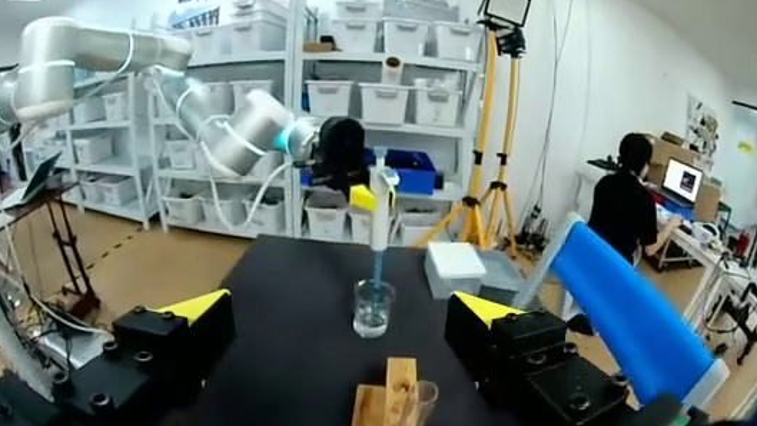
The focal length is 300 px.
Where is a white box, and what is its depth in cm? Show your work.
Location: (382, 99)
Edge pixels: (362, 101), (406, 106)
Span in pixels = √((406 - 362)² + (106 - 101)²) = 44 px
Physical span ≈ 25.6 cm
Distance from the camera = focal length · physical span / span in pixels = 300 · 25.6 / 44 = 174.5 cm
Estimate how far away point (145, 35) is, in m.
0.540
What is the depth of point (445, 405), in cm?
32.4
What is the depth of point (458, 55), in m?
1.597
